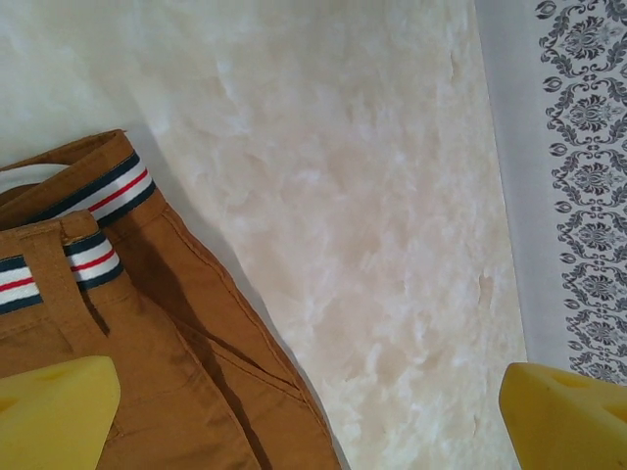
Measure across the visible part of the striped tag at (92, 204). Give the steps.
Actual span ≈ 1.9 cm
Endpoints: (82, 188), (106, 225)
Span in pixels = √((106 - 82)² + (225 - 188)²) = 44 px
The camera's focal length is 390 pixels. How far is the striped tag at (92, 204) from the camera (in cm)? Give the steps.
Distance from the camera = focal length · actual span / span in pixels = 390 · 1.9 / 44 = 16.8 cm
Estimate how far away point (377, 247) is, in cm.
29.7
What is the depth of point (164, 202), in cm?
19.1
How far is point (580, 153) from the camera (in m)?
0.344
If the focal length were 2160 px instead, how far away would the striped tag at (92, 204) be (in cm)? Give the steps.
Distance from the camera = focal length · actual span / span in pixels = 2160 · 1.9 / 44 = 93.3 cm
